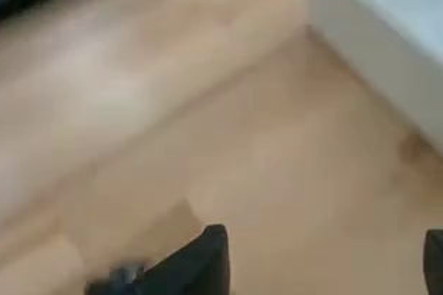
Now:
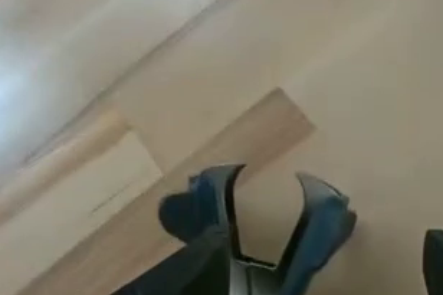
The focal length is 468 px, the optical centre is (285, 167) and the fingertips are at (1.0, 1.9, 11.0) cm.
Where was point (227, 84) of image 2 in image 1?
[146, 194]
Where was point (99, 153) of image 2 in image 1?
[32, 247]
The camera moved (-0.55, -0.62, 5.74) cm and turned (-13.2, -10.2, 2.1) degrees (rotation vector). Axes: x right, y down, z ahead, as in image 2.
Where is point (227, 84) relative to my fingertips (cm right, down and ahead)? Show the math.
Same point in image 1: (146, 194)
Lens distortion: small
With the camera's turn undone = (146, 194) rotated by (13.2, 10.2, -2.1) degrees = (231, 90)
Shift in y = 90 - 84 = 6 px, too small to triangulate
Depth by eye ≈ 17.8 cm
Right of the camera = (x - centre x) * depth / focal length = (227 - 285) * 17.8 / 468 = -2.2 cm
Down from the camera = (y - centre y) * depth / focal length = (84 - 167) * 17.8 / 468 = -3.2 cm
Offset = (right, down, depth) - fingertips = (-2.2, -3.2, 17.8) - (1.0, 1.9, 11.0) = (-3.2, -5.1, 6.8) cm
Between the fingers? no
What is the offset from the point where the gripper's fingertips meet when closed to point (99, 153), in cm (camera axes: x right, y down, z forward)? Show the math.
Same point in image 1: (32, 247)
Lens distortion: small
With the camera's turn undone = (32, 247) rotated by (13.2, 10.2, -2.1) degrees = (135, 143)
Shift in x = 135 - 99 = 36 px
Pixels from centre = 135 - 285 = -150 px
Depth = (focal length * move right - pixels from centre * move ahead) / shift = (468 * (-0.55) - (-150) * 5.74) / 36 = (-257.4 - (-861)) / 36 = 603.6 / 36 = 16.8 cm
Right of the camera = (x - centre x) * depth / focal length = (99 - 285) * 16.8 / 468 = -6.7 cm
Down from the camera = (y - centre y) * depth / focal length = (153 - 167) * 16.8 / 468 = -0.5 cm
Offset = (right, down, depth) - fingertips = (-6.7, -0.5, 16.8) - (1.0, 1.9, 11.0) = (-7.7, -2.4, 5.8) cm
Between the fingers? no
